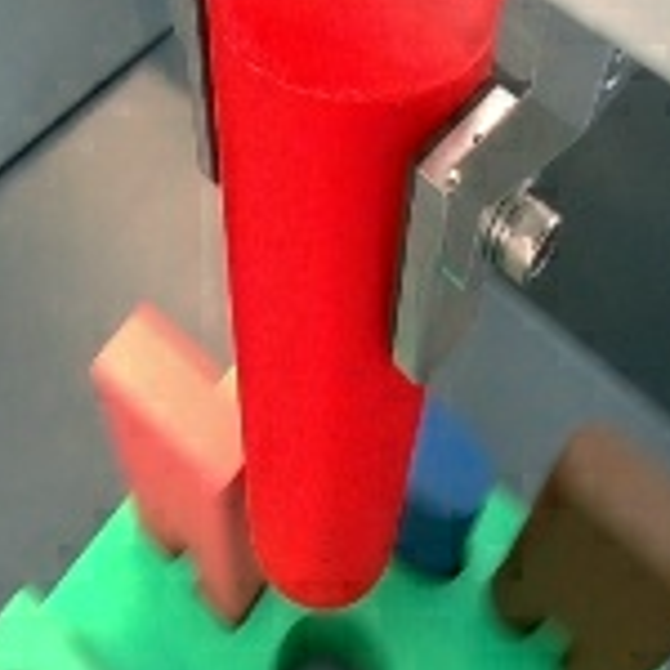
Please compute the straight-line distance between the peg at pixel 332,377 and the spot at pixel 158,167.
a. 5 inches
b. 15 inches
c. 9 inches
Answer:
b.
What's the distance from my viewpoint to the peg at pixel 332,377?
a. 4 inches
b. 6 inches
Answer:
b.
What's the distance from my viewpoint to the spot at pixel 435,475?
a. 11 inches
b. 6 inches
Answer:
a.
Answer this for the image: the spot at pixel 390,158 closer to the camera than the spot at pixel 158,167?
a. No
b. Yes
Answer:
b.
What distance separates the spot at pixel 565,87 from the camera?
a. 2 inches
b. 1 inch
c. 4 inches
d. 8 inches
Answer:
c.
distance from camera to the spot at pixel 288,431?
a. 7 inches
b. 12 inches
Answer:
a.
